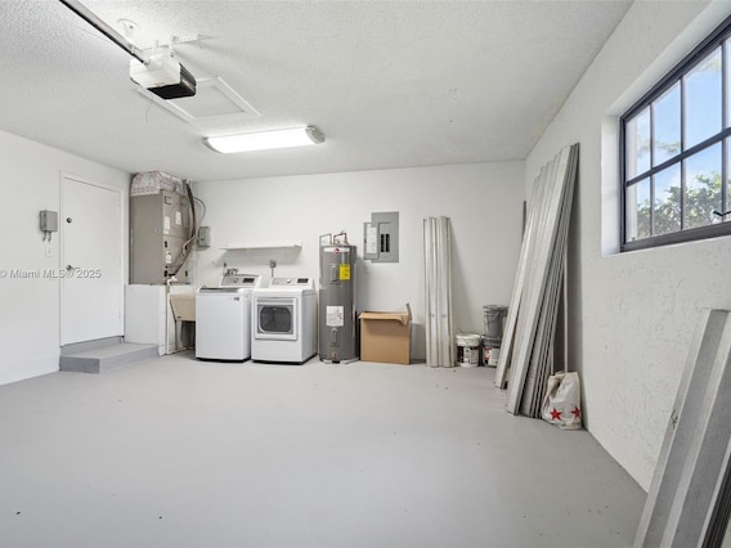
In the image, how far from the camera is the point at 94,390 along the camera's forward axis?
309cm

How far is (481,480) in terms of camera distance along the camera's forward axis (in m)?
1.81

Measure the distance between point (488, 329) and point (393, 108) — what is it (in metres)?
2.73

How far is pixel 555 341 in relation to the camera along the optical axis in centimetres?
290

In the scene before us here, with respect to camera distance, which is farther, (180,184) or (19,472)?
(180,184)

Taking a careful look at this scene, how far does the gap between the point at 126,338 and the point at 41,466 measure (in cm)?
316

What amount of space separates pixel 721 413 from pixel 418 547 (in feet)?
3.64

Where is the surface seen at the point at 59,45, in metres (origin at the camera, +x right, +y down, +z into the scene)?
(-1.90, -1.41, 2.06)

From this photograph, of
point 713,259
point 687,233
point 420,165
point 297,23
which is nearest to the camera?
point 713,259

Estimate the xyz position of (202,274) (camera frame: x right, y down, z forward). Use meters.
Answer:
(-2.52, 0.01, 5.24)

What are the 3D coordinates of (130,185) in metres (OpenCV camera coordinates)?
(-3.37, -1.26, 4.80)

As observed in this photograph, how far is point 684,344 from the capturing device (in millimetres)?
1504

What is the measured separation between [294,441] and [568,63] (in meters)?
3.07

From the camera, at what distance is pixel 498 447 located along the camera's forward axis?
218cm

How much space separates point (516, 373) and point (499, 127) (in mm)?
2313

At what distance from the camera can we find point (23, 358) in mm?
3427

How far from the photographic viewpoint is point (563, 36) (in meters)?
2.15

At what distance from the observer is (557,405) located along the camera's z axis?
8.23 feet

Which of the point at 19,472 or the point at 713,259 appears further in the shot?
the point at 19,472

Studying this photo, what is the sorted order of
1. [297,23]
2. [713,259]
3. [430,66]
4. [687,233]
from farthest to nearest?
[430,66] → [297,23] → [687,233] → [713,259]

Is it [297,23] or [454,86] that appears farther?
[454,86]

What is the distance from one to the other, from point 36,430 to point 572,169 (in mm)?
4187

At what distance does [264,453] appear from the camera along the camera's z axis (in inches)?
79.7
